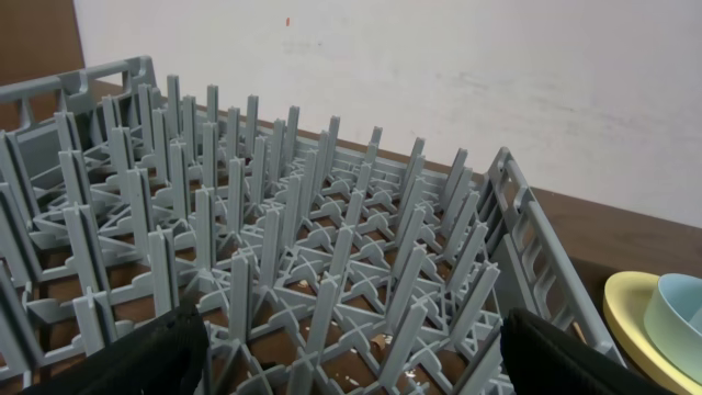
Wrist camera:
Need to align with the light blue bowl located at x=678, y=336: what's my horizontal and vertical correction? Right 28.5 centimeters; down 17.3 centimeters.
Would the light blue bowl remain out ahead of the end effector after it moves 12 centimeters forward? Yep.
